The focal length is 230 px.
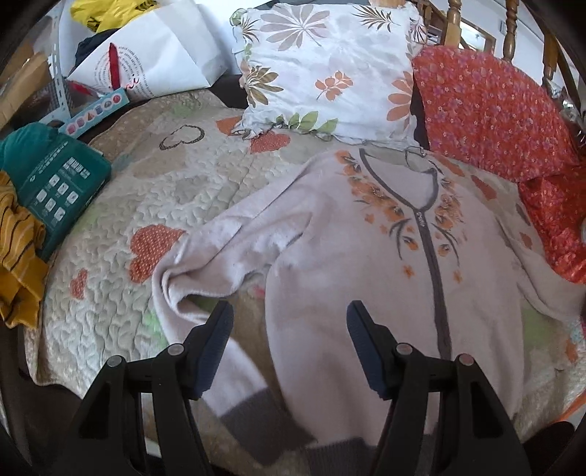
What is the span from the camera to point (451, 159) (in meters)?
0.49

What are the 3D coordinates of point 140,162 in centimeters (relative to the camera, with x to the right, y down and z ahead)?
(-30.8, -17.0, 36.7)

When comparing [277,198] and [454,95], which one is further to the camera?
[454,95]

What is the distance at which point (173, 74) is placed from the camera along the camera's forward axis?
1.386ft

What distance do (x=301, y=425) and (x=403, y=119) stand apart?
1.902ft

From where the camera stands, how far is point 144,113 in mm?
431

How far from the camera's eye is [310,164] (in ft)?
1.27

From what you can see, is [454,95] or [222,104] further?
[222,104]

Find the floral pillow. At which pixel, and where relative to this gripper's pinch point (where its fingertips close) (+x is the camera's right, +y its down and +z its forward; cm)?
(323, 70), offset (7.3, -42.2, 25.4)

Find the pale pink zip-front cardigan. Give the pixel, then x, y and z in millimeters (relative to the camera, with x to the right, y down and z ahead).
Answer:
(384, 257), at (122, 15, 273)

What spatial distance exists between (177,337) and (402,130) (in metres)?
0.58

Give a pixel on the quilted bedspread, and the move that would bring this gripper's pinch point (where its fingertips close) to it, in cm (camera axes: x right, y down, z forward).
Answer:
[121,205], offset (-27.8, -10.0, 16.2)

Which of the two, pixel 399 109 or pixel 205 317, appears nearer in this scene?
pixel 205 317

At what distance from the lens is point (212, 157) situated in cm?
38.8

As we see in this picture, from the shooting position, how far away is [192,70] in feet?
1.45

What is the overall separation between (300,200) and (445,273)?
9.25 inches

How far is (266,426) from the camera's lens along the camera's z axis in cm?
14.5

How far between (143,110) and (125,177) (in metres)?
0.26

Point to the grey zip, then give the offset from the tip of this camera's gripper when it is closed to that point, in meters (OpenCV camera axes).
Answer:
(436,263), offset (0.202, -0.011, 0.134)

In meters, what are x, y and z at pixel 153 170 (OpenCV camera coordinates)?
(-0.257, -0.141, 0.352)

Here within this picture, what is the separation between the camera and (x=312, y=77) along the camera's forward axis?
396 millimetres
